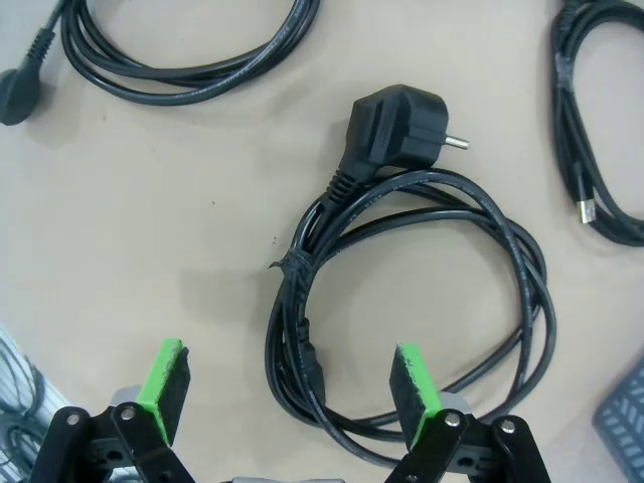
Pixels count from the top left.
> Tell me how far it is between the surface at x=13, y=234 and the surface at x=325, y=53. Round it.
That's roughly 10 inches.
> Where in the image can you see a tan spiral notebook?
This photo doesn't show any tan spiral notebook.
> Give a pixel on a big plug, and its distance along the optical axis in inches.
x=394, y=123, 6 inches
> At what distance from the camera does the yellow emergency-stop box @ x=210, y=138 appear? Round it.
I'd need a view that shows the yellow emergency-stop box, and this one doesn't.
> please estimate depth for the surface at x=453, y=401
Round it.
The surface at x=453, y=401 sits about 4 inches away.
